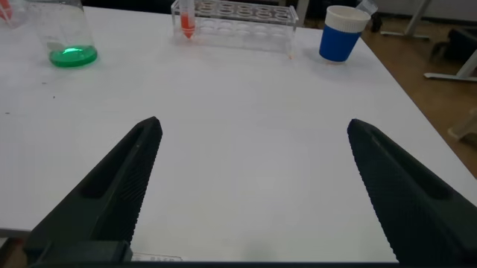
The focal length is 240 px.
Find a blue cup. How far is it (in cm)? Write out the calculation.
Location: (346, 19)
Opposite edges: (323, 31), (358, 37)
Span in pixels = √((358 − 323)² + (37 − 31)²) = 36 px
Physical span ≈ 6.4 cm
Depth = focal length × physical span ÷ span in pixels = 240 × 6.4 ÷ 36 = 42.7 cm
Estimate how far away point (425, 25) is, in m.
2.977
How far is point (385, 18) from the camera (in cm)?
309.5
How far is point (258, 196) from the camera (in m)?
0.255
